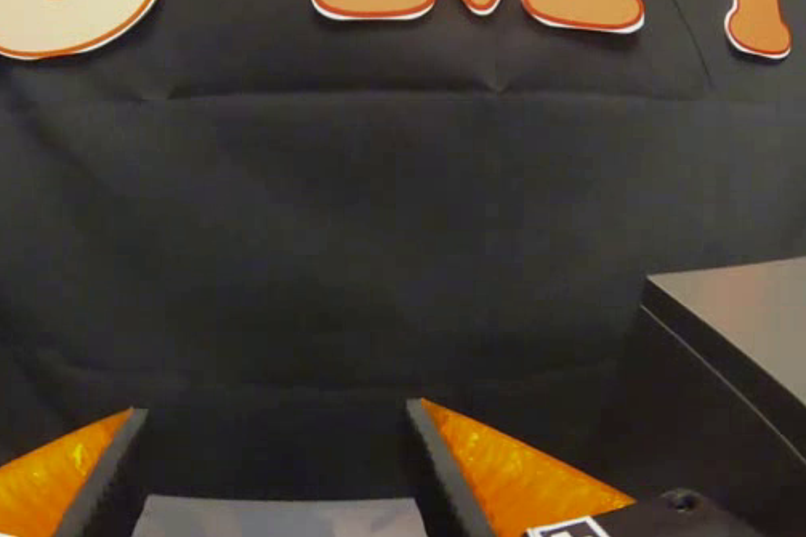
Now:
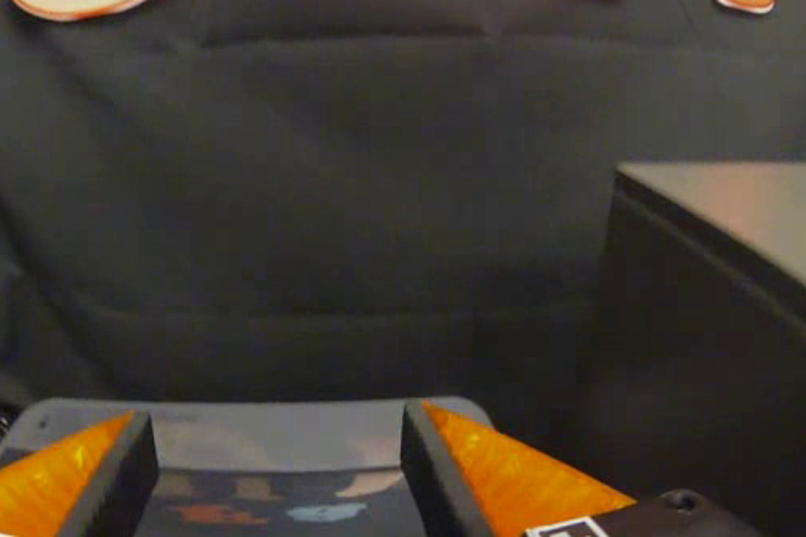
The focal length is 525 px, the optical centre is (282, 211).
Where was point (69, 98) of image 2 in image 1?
[30, 145]
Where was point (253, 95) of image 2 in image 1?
[226, 151]
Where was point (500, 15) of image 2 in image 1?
[504, 66]
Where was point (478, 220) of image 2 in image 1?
[469, 290]
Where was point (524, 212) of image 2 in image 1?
[519, 281]
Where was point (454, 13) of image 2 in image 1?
[453, 64]
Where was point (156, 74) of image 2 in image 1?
[121, 124]
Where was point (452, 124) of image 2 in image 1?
[445, 187]
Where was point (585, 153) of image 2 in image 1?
[587, 220]
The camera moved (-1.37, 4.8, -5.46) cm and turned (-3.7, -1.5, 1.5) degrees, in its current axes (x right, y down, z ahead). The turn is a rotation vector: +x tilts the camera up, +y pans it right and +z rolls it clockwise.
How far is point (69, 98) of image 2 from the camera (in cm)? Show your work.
In image 1: (30, 145)
Lens distortion: too large to triangulate
Estimated depth ≈ 63.7 cm
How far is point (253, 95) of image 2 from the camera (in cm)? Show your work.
In image 1: (226, 151)
Lens distortion: too large to triangulate
Estimated depth ≈ 59.4 cm
